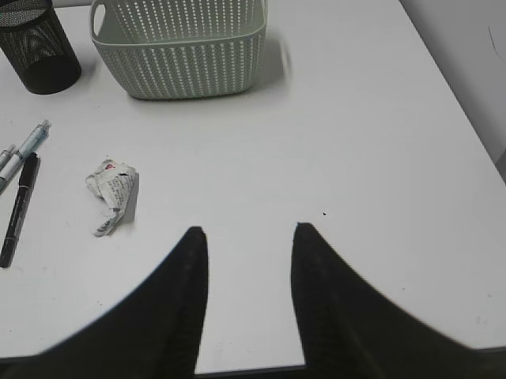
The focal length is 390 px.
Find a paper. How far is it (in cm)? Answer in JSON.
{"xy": [111, 193], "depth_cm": 37.9}
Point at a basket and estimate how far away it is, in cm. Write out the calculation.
Pixel: (190, 46)
Endpoints: (97, 50), (261, 50)
Span in pixels = 261 − 97 = 164 px
Actual span ≈ 18.3 cm
Depth = focal length × actual span ÷ span in pixels = 390 × 18.3 ÷ 164 = 43.5 cm
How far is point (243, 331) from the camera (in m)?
0.317
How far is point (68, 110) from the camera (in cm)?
49.4
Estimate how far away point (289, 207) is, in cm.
38.7
